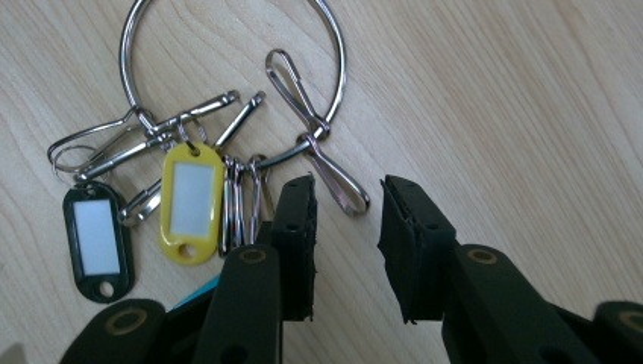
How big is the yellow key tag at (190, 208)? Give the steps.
Physical span ≈ 4.7 cm
Edges: (186, 263), (195, 142)
Apparent span = √((195 - 186)² + (263 - 142)²) = 121 px
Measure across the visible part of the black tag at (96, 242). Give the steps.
Physical span ≈ 2.0 cm
Edges: (70, 247), (127, 237)
Apparent span = √((127 - 70)² + (247 - 237)²) = 58 px
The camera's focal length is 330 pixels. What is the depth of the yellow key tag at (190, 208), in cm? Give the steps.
Depth = focal length × physical span / apparent span = 330 × 4.7 / 121 = 12.8 cm
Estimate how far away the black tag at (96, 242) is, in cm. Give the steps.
Depth = focal length × physical span / apparent span = 330 × 2.0 / 58 = 11.4 cm
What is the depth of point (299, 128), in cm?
13.2
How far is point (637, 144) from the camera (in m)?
0.139
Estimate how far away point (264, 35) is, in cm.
13.1
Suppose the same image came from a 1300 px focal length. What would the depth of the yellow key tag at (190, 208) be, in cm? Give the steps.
Depth = focal length × physical span / apparent span = 1300 × 4.7 / 121 = 50.5 cm
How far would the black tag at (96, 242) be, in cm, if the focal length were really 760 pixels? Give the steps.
Depth = focal length × physical span / apparent span = 760 × 2.0 / 58 = 26.2 cm
